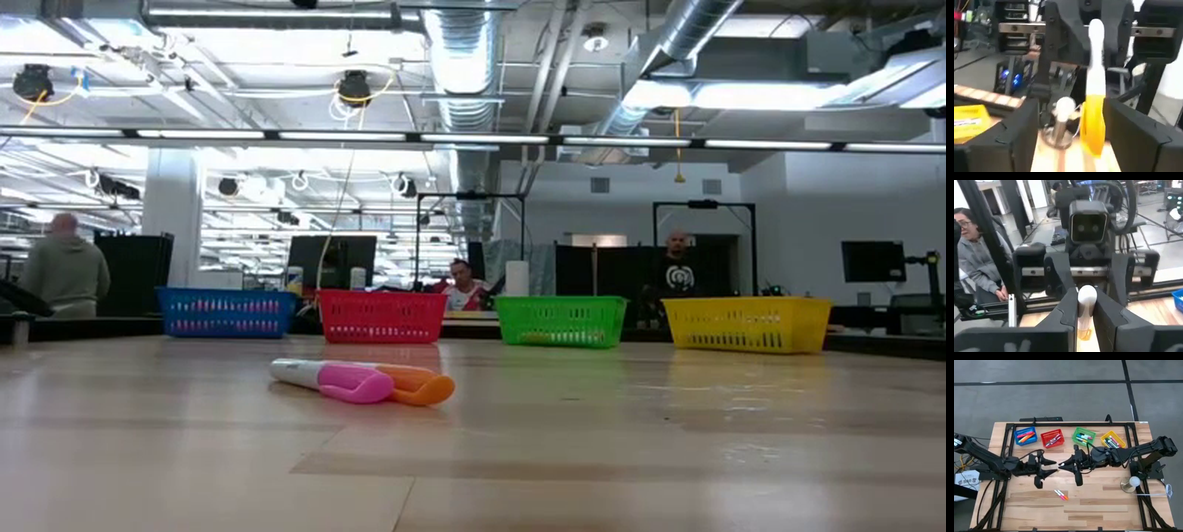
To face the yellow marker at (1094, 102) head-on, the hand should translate 0.5 in right and 0.0 in up.
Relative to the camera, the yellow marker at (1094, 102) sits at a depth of 4.5 in.
